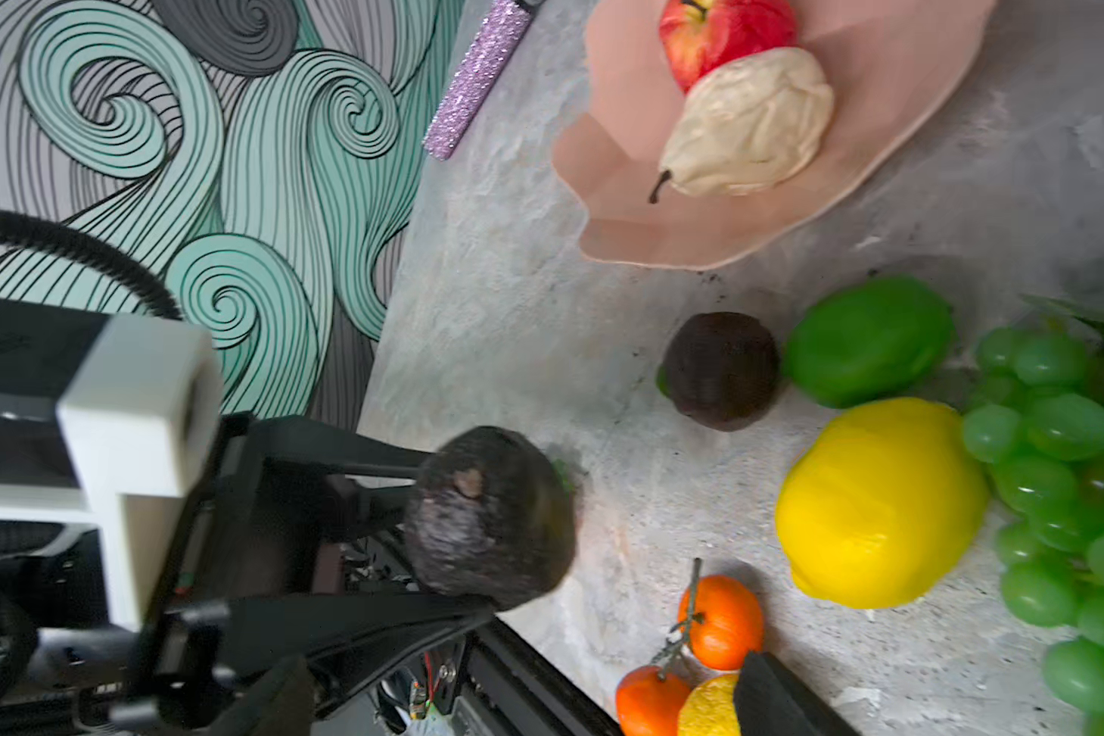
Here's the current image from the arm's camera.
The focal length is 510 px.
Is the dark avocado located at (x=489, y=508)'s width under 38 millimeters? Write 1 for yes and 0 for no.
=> 0
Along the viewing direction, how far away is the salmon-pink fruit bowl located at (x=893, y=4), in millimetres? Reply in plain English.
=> Seen from the camera, the salmon-pink fruit bowl located at (x=893, y=4) lies at a depth of 259 millimeters.
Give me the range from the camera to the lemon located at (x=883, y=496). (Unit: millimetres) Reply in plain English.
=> The distance between the lens and the lemon located at (x=883, y=496) is 187 millimeters.
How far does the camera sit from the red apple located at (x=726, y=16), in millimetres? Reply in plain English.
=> The distance between the lens and the red apple located at (x=726, y=16) is 273 millimeters.
